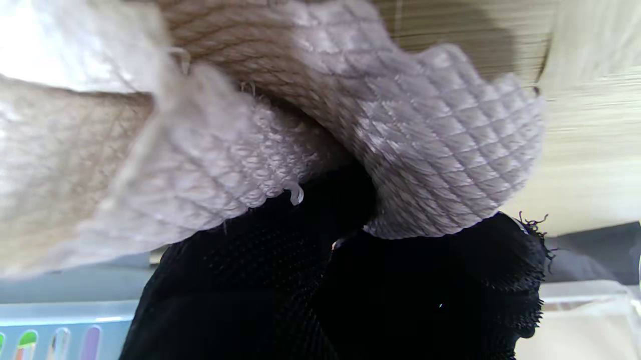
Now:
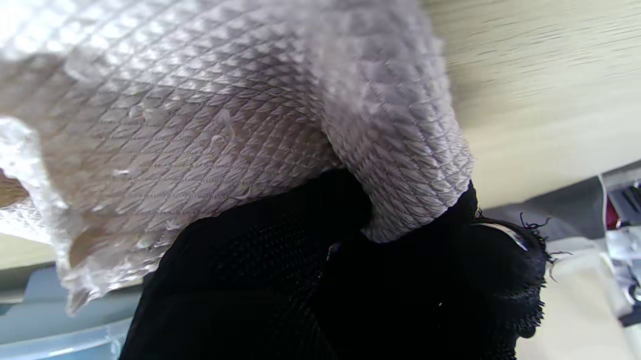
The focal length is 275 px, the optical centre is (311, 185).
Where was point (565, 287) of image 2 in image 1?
[591, 330]
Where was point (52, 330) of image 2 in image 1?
[102, 295]
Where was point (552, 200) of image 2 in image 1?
[587, 239]
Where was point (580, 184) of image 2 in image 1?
[619, 226]
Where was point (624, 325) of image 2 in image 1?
out of view
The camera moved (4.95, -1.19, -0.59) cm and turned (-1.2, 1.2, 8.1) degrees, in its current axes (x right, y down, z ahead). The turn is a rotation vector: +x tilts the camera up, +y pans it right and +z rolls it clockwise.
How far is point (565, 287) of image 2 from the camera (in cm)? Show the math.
Match in image 1: (591, 330)
Lens distortion: too large to triangulate
Estimated depth ~ 49.8 cm
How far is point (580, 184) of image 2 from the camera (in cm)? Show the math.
Match in image 1: (619, 226)
Lens distortion: too large to triangulate
Estimated depth ~ 49.7 cm
